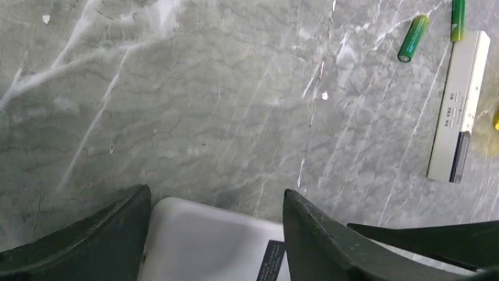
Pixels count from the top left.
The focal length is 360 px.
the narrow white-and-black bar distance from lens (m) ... 0.350
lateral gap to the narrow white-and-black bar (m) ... right 0.231
